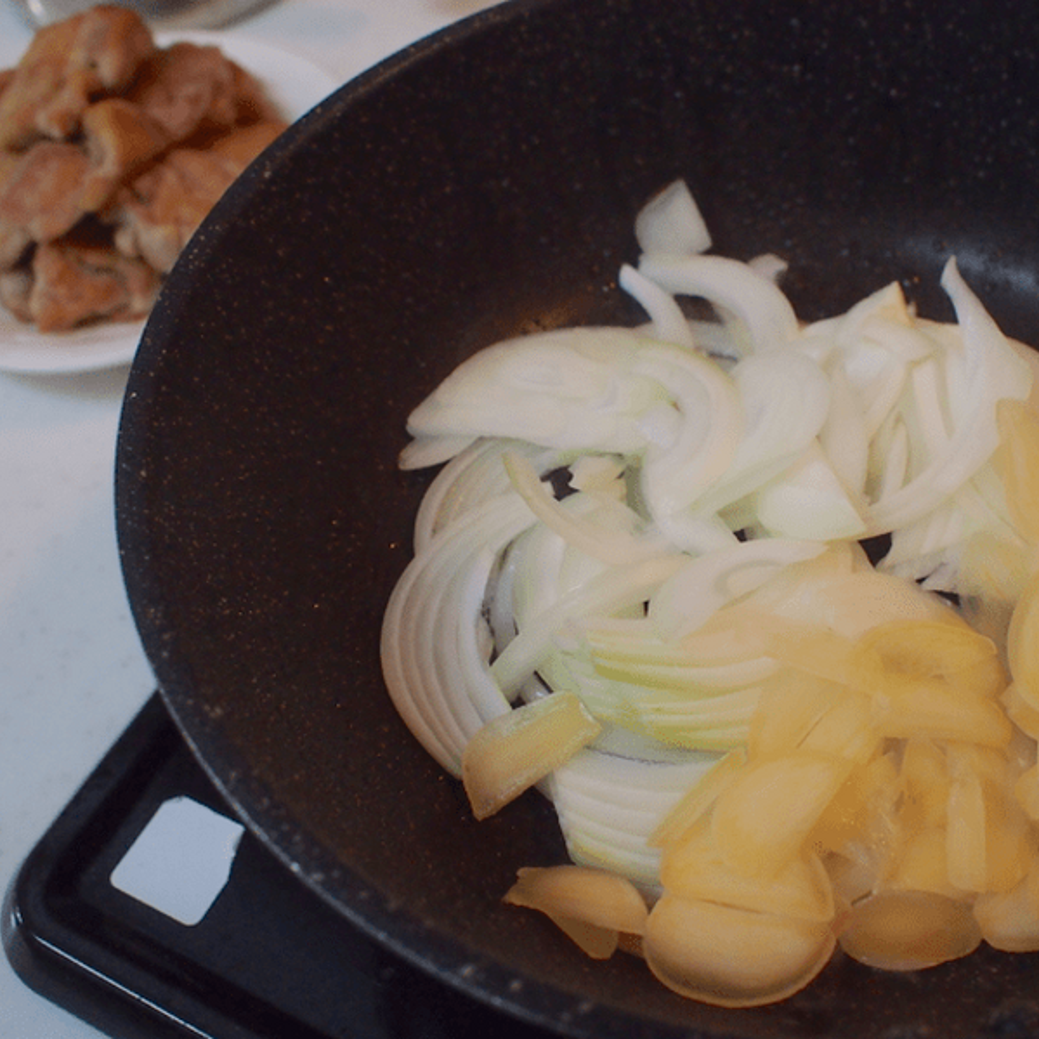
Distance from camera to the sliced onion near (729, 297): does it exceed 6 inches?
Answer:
Yes
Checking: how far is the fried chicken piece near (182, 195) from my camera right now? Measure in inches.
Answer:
Looks like 14.5 inches.
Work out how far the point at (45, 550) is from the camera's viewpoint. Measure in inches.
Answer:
13.9 inches or so.
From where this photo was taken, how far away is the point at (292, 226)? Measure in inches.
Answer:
Roughly 12.4 inches from the viewpoint.
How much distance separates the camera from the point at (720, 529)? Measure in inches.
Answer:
Roughly 12.4 inches from the viewpoint.
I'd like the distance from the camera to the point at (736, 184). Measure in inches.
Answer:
Close to 14.6 inches.
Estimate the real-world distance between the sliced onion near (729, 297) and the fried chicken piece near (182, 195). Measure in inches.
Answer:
It comes to 5.6 inches.
